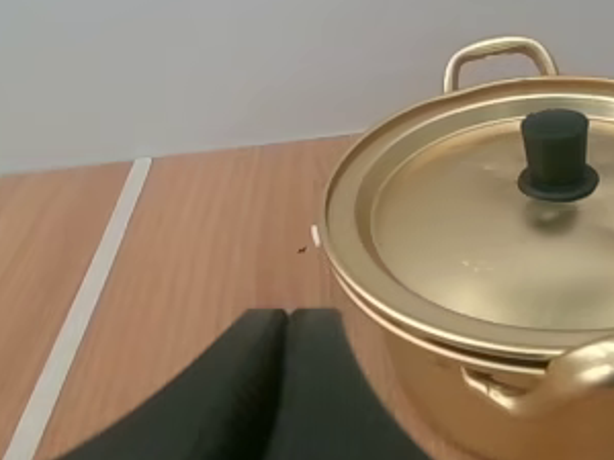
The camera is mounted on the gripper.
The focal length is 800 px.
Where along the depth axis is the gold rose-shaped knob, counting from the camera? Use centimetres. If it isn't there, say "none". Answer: none
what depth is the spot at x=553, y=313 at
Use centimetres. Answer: 23.3 cm.
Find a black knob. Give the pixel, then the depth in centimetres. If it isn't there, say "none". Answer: x=555, y=150, 26.0 cm
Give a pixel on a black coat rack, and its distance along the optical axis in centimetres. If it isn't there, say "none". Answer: none
